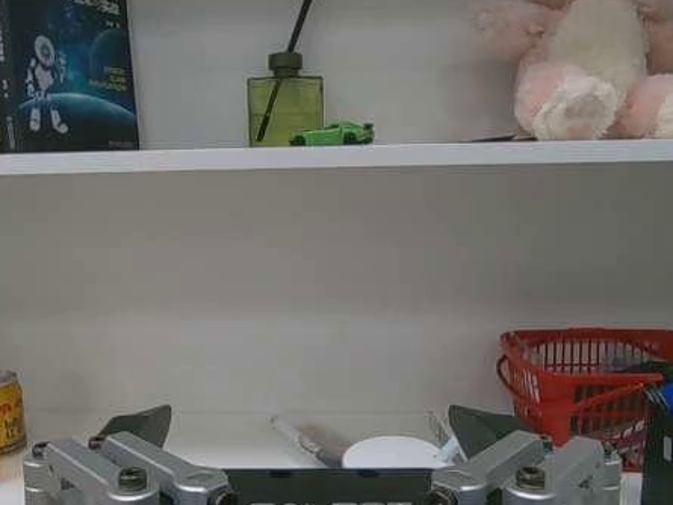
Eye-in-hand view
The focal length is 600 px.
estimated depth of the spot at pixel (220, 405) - 80 cm.
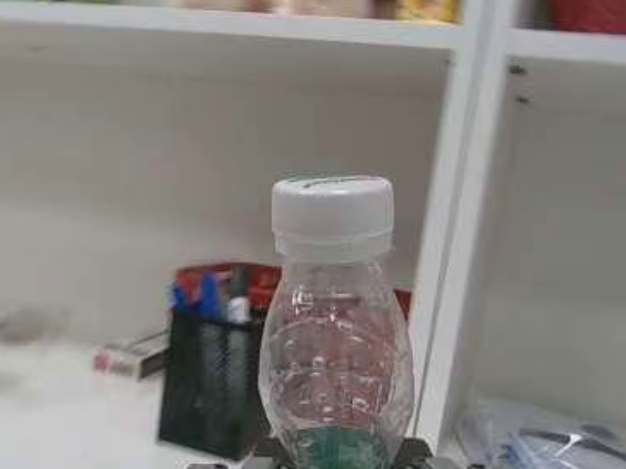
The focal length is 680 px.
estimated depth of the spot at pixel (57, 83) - 91 cm.
